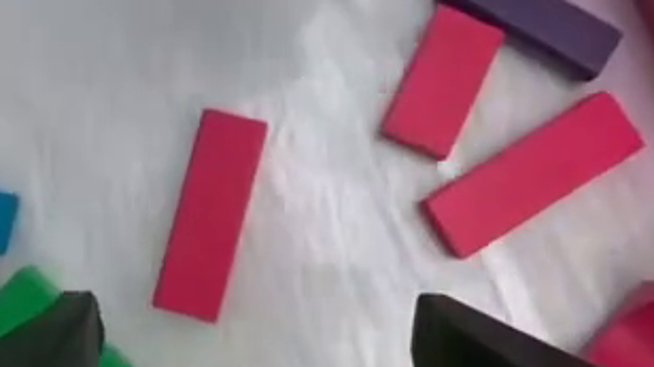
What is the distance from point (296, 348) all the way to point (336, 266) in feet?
0.13

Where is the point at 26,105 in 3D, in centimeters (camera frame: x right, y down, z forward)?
(-13.9, -3.7, 30.3)

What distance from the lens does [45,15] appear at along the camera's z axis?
1.008ft

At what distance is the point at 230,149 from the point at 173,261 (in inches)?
2.13

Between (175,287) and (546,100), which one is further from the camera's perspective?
(546,100)

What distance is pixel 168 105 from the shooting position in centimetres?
30.9

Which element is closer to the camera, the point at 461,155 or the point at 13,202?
the point at 13,202

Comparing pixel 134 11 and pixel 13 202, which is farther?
pixel 134 11

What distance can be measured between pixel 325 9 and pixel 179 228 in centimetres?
11.9

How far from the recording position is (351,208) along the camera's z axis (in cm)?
31.3

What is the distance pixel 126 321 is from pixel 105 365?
24 millimetres

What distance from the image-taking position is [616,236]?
323 mm

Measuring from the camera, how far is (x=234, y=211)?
294 mm

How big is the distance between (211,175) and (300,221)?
0.05m

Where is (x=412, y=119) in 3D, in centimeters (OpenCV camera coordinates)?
(3.4, -2.7, 30.4)

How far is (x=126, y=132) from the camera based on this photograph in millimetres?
306

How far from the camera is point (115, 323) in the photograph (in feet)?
0.98

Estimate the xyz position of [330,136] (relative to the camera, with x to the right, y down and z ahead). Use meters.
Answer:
(0.000, -0.021, 0.315)

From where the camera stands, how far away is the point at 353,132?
0.32 meters

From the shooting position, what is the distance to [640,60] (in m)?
0.33

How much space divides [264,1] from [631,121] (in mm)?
168
